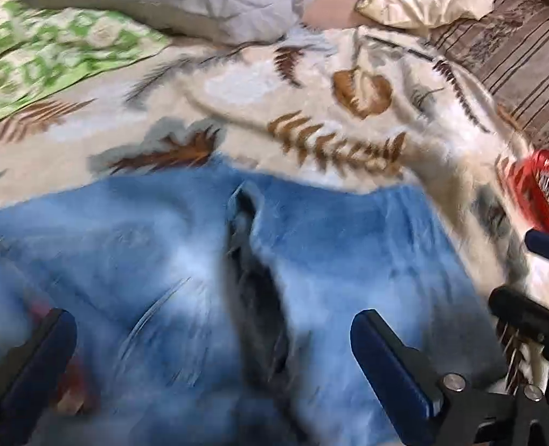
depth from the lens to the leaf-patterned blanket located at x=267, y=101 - 379 mm
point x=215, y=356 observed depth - 170 mm
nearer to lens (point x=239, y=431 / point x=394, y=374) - point x=394, y=374
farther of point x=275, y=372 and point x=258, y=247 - point x=258, y=247
